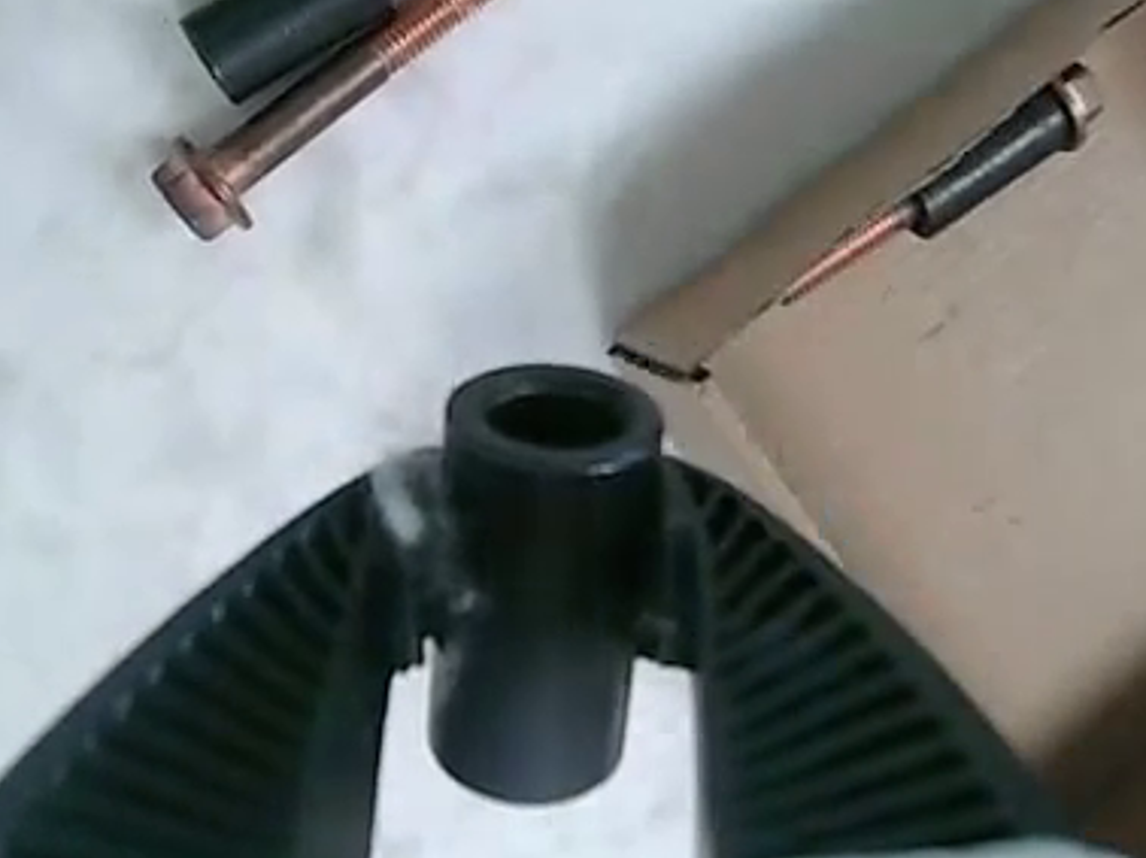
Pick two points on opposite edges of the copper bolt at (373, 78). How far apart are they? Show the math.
True size ≈ 6.8 cm
Endpoints: (175, 209), (487, 4)
Apparent size = sqrt((487 - 175)^2 + (209 - 4)^2) = 373 px
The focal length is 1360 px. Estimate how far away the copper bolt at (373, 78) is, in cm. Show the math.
Distance from the camera = focal length * true size / apparent size = 1360 * 6.8 / 373 = 24.8 cm
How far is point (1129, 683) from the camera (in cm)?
29.1
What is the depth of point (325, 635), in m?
0.103
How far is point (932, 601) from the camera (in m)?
0.279
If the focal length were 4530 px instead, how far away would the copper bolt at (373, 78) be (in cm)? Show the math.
Distance from the camera = focal length * true size / apparent size = 4530 * 6.8 / 373 = 82.6 cm
